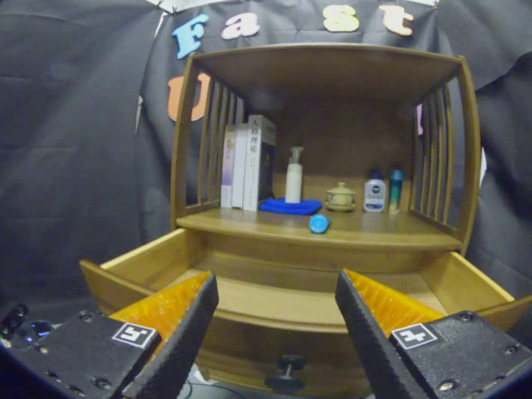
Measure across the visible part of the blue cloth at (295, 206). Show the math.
Real size: about 14.9 cm
Opposite edges: (260, 205), (320, 208)
Apparent size = sqrt((320 - 260)^2 + (208 - 205)^2) = 60 px
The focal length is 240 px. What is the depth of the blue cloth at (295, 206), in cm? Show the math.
Depth = focal length * real size / apparent size = 240 * 14.9 / 60 = 59.6 cm
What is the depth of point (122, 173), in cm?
103.7
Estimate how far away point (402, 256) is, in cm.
42.7
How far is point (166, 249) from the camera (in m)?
0.365
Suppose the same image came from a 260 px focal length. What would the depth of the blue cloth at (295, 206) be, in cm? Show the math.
Depth = focal length * real size / apparent size = 260 * 14.9 / 60 = 64.6 cm
